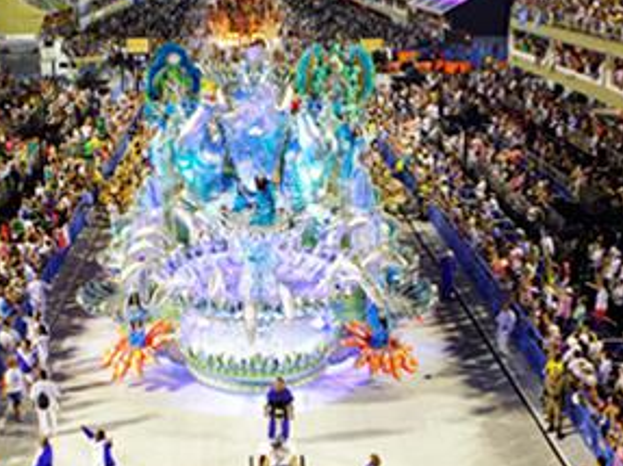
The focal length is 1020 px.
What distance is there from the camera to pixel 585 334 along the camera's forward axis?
56.5 ft

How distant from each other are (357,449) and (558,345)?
3.97 meters

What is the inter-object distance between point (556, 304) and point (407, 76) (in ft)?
110

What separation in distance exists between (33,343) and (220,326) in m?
3.23

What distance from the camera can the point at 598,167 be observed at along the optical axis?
30.8 meters

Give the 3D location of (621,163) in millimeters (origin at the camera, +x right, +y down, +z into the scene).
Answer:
(9378, -2098, 32066)

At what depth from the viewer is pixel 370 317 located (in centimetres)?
1810

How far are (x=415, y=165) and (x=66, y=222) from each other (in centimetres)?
1166

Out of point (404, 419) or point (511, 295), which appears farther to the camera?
point (511, 295)

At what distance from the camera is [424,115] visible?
131 feet

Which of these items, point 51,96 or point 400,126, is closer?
point 400,126

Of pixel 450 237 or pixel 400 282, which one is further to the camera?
pixel 450 237

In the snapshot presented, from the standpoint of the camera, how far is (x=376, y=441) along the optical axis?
15.9 metres

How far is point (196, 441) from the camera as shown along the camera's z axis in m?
15.7

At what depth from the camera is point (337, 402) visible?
56.3ft

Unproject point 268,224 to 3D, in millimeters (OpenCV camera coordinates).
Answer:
(-771, -152, 17866)

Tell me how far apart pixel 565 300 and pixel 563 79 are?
2460 cm

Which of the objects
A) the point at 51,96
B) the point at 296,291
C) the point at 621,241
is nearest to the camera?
the point at 296,291

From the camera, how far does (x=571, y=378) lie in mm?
15967

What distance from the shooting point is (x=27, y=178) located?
3187 centimetres

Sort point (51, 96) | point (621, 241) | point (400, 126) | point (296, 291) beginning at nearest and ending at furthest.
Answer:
point (296, 291) < point (621, 241) < point (400, 126) < point (51, 96)

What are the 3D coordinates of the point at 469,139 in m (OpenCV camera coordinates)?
(5.37, -3.19, 35.59)

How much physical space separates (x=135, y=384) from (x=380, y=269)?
4.90 metres
